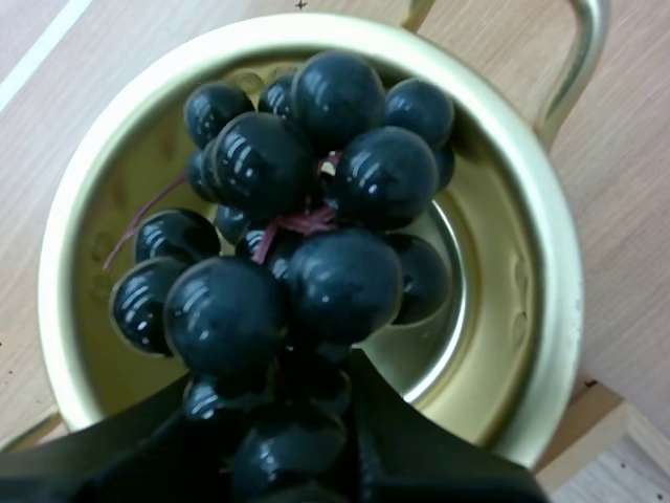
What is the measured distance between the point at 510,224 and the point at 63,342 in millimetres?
142

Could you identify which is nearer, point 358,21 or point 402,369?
point 358,21

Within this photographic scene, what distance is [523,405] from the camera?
0.10m

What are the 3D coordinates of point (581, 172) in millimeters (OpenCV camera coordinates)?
(102, -35, 168)

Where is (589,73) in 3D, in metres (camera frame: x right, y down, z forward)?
(0.061, -0.044, 0.098)

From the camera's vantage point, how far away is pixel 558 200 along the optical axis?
3.88 inches

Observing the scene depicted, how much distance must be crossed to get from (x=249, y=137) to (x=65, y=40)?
222mm

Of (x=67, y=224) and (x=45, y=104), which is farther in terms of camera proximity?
(x=45, y=104)

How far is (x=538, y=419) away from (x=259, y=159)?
0.09 meters

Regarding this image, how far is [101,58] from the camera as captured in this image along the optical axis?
0.724 feet

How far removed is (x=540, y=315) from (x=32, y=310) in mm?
247

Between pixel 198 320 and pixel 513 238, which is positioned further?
pixel 513 238

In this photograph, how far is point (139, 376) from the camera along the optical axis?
14.4 cm

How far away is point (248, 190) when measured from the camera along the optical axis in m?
0.08

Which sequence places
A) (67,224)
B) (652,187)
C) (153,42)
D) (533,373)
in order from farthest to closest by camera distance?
(153,42)
(652,187)
(67,224)
(533,373)

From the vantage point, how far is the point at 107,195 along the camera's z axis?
138 mm

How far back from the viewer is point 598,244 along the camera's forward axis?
16.5 cm

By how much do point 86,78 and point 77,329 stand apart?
0.523 ft

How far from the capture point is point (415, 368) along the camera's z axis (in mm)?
168

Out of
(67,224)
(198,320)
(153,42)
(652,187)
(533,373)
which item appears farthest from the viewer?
(153,42)

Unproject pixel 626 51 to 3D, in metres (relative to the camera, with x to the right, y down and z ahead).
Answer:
(0.120, -0.085, 0.167)

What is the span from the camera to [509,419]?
0.10m

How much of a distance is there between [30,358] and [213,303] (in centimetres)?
21.1
